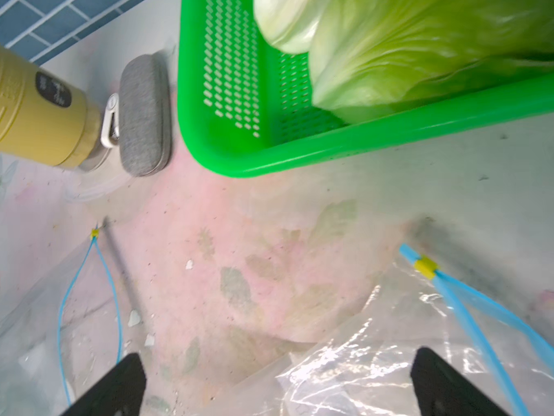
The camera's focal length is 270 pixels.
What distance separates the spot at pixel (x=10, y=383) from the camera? around 42 cm
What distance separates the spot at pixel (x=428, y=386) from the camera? around 9 cm
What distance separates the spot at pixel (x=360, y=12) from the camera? around 16 cm
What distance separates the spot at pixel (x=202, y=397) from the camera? around 27 cm
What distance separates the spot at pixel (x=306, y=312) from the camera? around 25 cm
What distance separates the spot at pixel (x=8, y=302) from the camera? around 46 cm
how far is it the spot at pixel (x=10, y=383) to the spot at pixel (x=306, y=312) around 50 cm
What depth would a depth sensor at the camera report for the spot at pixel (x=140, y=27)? around 44 cm
